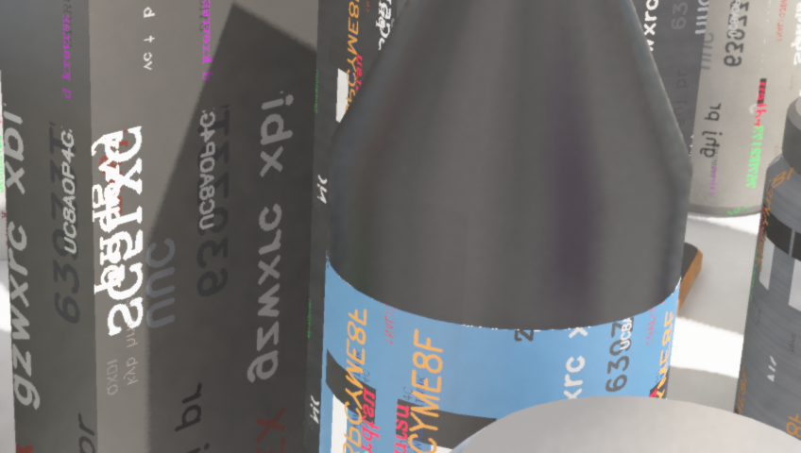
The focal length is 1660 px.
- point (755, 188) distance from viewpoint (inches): 26.8
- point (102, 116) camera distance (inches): 15.4
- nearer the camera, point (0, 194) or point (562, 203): point (562, 203)
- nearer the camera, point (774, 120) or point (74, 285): point (74, 285)
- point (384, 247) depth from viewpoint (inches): 11.1
